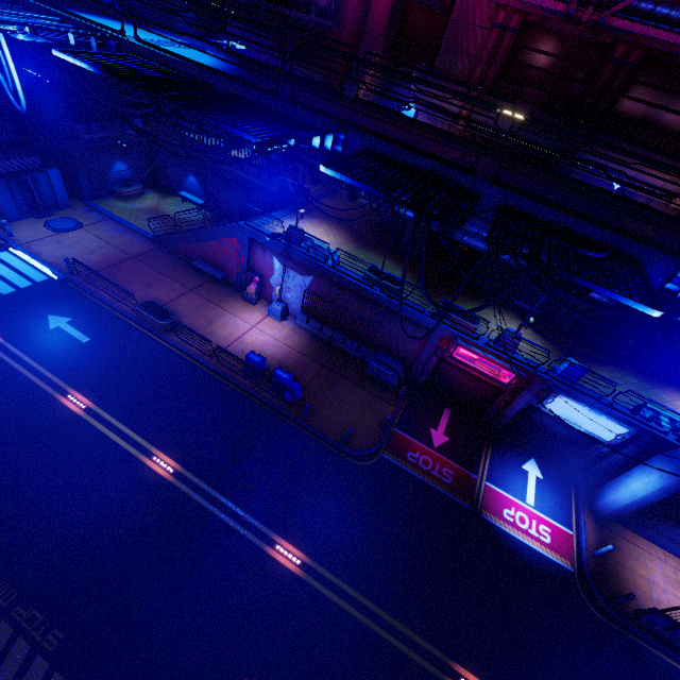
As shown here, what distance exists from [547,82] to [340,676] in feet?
81.3

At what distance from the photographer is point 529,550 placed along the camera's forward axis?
15047 millimetres

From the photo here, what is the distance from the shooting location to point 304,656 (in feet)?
35.8

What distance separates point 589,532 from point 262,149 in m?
20.8

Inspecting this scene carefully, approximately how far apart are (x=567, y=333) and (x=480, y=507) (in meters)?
11.7

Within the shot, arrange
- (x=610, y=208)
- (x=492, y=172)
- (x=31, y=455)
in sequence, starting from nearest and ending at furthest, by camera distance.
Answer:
(x=610, y=208) → (x=492, y=172) → (x=31, y=455)

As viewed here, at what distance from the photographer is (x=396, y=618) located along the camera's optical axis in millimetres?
12180

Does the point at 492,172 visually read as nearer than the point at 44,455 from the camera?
Yes

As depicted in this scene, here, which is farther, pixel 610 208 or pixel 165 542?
pixel 165 542

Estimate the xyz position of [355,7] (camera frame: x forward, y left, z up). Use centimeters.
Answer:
(2395, -109, 2339)

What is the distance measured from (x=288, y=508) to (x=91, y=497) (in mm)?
7318

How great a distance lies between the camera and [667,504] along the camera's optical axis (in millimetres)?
15016

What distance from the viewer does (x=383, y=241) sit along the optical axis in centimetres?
2345

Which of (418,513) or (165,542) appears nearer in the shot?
(165,542)

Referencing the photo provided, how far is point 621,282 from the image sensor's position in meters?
8.02

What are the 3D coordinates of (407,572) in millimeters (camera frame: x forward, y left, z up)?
(13328, -2645, -9101)

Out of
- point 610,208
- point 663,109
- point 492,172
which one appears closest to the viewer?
point 610,208

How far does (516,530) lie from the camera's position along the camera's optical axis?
1558 cm

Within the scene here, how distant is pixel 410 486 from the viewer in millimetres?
15930

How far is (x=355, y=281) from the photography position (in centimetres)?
1842

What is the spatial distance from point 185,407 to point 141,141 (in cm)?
2417

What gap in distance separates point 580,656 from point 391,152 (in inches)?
729

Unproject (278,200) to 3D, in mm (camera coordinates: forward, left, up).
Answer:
(25375, 4560, 10428)
